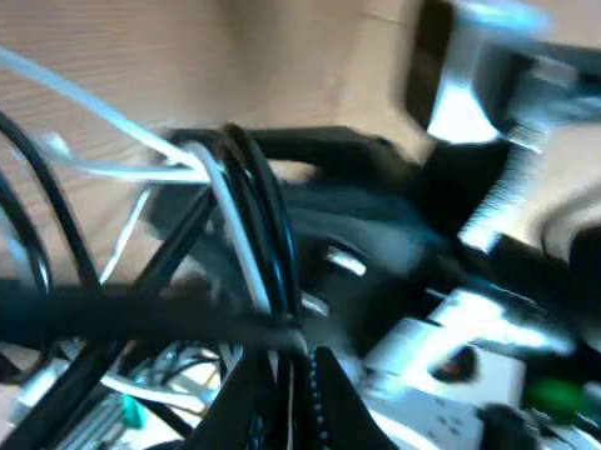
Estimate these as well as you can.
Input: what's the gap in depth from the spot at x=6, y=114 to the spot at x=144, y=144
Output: About 11.5 cm.
